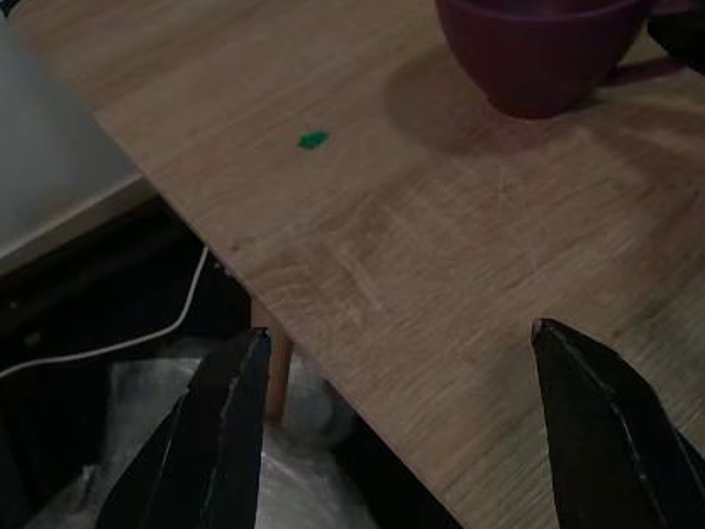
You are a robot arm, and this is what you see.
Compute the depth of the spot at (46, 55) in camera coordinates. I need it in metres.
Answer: about 0.434 metres
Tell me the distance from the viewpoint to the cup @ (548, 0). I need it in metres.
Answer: about 0.342 metres
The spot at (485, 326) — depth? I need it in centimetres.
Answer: about 25.4 centimetres
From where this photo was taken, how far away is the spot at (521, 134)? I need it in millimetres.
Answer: about 322 millimetres
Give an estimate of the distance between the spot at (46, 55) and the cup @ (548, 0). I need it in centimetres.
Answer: about 30.7 centimetres
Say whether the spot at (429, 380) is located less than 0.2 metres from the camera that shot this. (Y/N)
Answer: N
